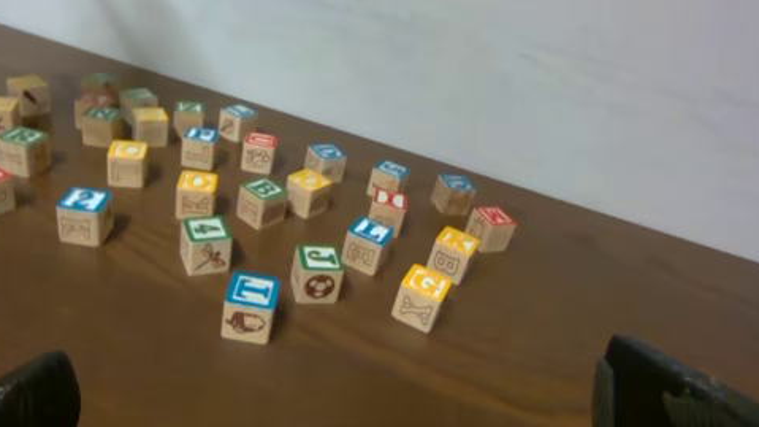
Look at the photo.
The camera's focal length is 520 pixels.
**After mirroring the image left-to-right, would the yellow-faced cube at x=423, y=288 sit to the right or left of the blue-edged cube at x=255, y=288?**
left

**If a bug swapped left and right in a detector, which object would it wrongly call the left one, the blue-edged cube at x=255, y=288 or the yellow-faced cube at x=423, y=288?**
the yellow-faced cube

